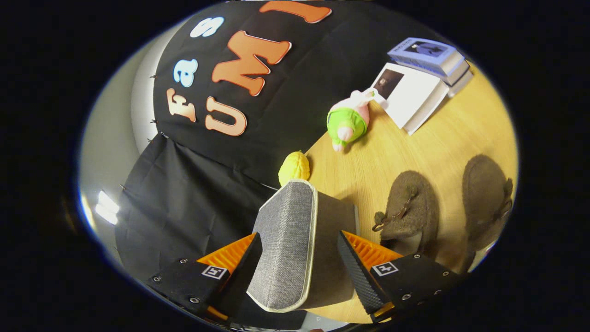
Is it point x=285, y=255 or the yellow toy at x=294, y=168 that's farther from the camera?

The yellow toy at x=294, y=168, I'd say.

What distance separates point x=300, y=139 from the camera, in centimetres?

Close to 88 centimetres.

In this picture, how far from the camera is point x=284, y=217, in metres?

I'd estimate 0.22 metres.

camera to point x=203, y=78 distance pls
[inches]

About 22 inches.

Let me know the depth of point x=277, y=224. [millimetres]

225 millimetres or so.

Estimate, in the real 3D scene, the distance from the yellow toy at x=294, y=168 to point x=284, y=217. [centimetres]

Somewhere around 39 centimetres.

